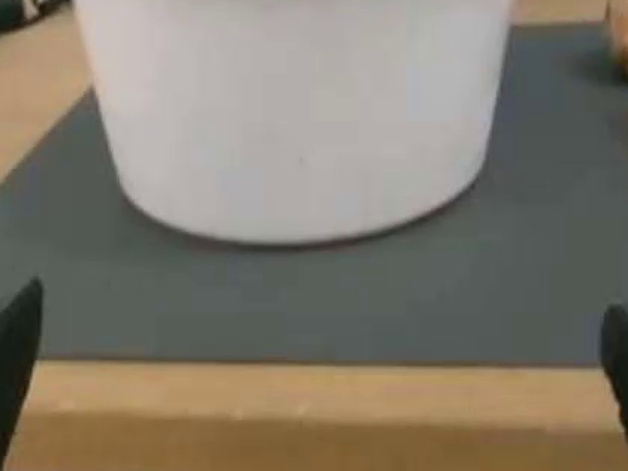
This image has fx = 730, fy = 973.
Distance of the point at (579, 414) from the lens?
[A] 58 mm [B] 29 mm [C] 229 mm [D] 115 mm

C

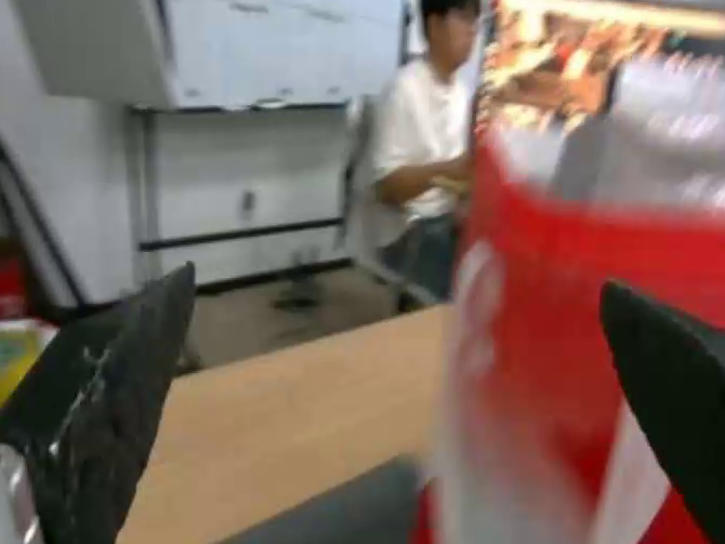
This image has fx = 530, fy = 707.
Distance of the point at (631, 331) from the lens?
[A] 69 mm [B] 113 mm

B

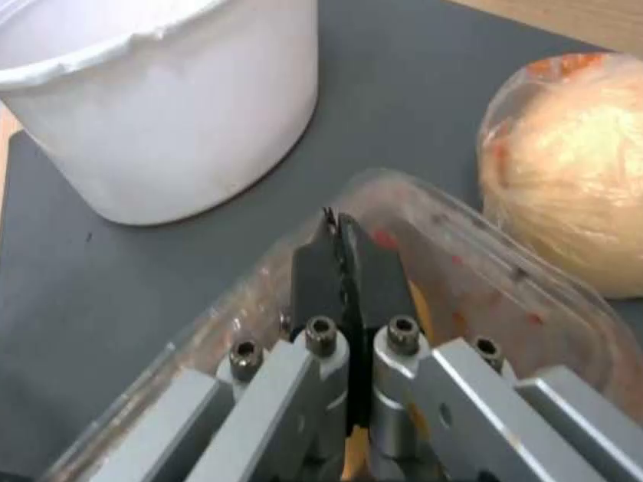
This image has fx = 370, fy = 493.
Distance of the point at (82, 136) from the lens?
[A] 187 mm [B] 98 mm

A

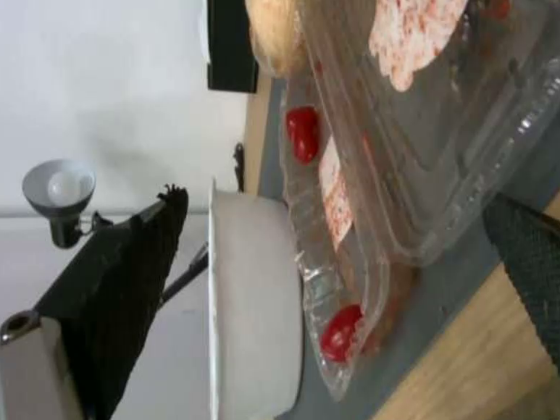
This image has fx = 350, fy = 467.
Distance of the point at (417, 369) from the lens?
[A] 610 mm [B] 333 mm [C] 182 mm

C

